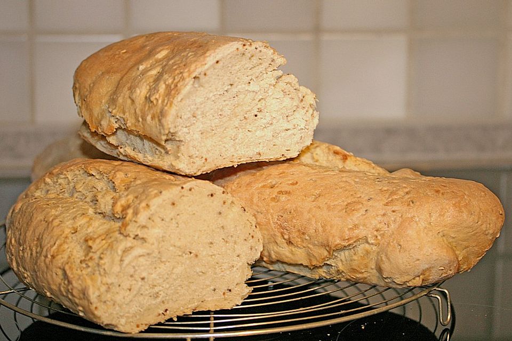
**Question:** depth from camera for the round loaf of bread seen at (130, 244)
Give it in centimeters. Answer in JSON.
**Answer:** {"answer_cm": 45.3}

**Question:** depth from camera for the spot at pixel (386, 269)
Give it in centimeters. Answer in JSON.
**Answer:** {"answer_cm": 48.8}

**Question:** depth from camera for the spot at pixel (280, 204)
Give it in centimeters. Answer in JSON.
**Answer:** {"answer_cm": 51.4}

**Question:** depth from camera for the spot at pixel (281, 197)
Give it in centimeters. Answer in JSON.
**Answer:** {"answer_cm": 51.6}

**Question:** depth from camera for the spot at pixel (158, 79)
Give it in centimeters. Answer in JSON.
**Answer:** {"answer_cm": 49.9}

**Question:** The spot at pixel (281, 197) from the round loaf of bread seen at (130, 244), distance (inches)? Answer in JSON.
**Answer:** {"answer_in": 4.1}

